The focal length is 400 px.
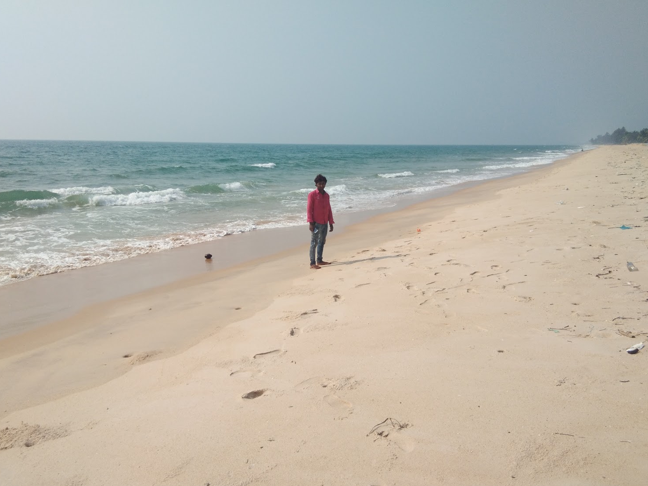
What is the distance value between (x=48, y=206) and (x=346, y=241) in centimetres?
1167

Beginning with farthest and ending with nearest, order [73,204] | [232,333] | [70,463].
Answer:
[73,204]
[232,333]
[70,463]

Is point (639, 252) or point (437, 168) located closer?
point (639, 252)

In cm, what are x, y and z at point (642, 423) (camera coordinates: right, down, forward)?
(174, 99, 221)

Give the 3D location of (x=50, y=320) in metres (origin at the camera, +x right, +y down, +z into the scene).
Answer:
(-3.55, 1.01, 5.15)

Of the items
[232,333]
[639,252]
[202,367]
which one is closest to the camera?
[202,367]

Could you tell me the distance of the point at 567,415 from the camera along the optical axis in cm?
234

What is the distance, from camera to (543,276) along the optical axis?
4.62m

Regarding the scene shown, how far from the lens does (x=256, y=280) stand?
20.9 feet

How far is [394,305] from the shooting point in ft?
14.1

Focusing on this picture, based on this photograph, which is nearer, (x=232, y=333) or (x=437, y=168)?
(x=232, y=333)

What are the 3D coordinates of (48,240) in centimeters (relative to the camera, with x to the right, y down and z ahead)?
(-640, -6, 921)

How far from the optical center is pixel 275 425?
8.11 ft

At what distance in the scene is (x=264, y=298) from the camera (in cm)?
539

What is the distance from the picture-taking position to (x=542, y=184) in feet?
49.6

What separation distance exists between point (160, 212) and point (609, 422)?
1373 centimetres

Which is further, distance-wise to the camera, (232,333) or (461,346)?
(232,333)

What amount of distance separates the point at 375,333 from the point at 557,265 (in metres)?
2.71

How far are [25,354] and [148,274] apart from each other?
2.96 metres

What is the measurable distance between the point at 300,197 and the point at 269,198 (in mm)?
1386

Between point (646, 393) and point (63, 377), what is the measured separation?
14.7ft

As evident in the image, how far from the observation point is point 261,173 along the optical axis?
30.5 m

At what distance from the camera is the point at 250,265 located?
7558mm
